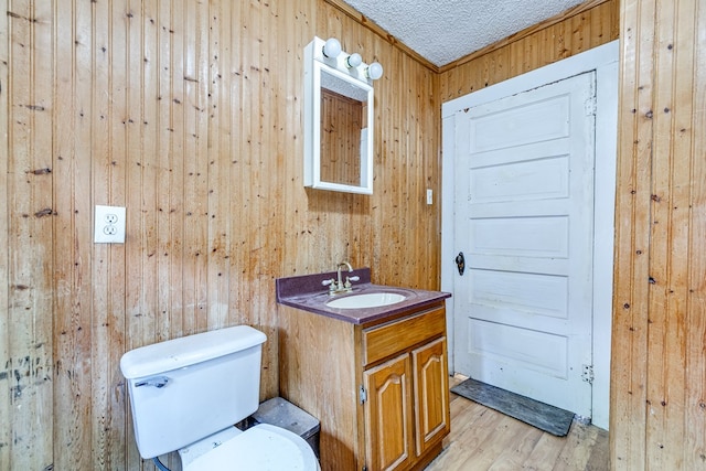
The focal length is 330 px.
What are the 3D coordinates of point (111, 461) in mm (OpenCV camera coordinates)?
(-830, 778, 1133)

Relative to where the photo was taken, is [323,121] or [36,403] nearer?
[36,403]

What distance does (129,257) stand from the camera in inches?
46.1

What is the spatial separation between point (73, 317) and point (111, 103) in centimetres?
73

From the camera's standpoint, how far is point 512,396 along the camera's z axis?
2.13 metres

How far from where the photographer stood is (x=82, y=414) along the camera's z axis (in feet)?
3.54

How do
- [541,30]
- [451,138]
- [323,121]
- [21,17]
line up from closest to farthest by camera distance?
[21,17], [323,121], [541,30], [451,138]

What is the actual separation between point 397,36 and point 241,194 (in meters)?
1.52

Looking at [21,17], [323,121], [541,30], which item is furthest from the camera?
[541,30]

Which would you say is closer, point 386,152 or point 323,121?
point 323,121

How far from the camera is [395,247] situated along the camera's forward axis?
2.20 metres

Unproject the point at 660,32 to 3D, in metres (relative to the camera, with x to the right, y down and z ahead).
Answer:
(0.91, -0.60, 0.98)

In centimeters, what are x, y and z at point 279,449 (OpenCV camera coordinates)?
(-23, 66, 102)

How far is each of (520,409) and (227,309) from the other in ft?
5.90

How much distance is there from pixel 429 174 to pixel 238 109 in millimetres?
1505

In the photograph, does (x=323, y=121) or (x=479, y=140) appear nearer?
(x=323, y=121)

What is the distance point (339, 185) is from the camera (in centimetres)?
174

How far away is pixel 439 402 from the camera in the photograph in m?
1.56

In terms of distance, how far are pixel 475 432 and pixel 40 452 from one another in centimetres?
186

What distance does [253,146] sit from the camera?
1.49 meters

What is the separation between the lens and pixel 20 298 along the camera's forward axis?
0.98 m

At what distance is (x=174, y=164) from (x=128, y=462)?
1087 millimetres

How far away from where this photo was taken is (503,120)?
2201mm
